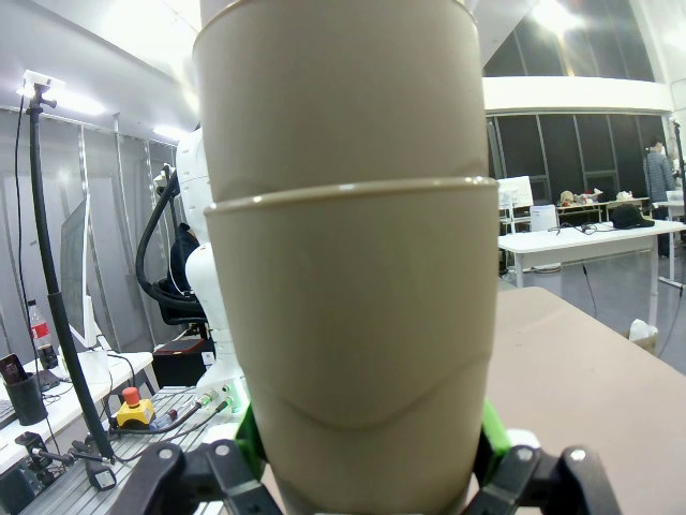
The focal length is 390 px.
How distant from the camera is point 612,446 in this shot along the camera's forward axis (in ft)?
0.997

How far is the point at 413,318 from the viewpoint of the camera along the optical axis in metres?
0.070

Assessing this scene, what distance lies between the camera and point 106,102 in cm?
327.2

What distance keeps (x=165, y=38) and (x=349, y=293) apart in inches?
130.67

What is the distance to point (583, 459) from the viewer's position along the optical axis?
7.5 cm

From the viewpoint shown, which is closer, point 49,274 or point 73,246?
point 49,274

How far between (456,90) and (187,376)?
255.8cm

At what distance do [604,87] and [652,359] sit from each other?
664.0 centimetres

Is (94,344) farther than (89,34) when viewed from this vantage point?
No

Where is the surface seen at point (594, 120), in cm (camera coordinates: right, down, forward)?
(425.1, -252.4, 509.7)

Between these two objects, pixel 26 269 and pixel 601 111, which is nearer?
pixel 26 269

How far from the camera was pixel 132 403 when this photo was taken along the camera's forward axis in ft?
2.608

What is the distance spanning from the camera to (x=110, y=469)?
573 mm

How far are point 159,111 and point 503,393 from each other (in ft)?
15.969

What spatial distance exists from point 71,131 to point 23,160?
71.6 cm

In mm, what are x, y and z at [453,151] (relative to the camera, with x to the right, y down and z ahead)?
(21, -23, 68)

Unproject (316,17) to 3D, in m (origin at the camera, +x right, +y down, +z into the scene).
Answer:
(-0.004, -0.045, 0.058)

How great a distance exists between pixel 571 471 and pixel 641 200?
7231 mm

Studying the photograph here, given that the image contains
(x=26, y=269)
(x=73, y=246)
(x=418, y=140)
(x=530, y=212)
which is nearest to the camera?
(x=418, y=140)

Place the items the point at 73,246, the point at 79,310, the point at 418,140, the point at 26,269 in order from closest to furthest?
the point at 418,140, the point at 79,310, the point at 73,246, the point at 26,269

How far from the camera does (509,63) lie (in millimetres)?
4832

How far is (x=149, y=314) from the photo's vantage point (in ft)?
15.065

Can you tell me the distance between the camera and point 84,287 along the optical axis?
2.656ft
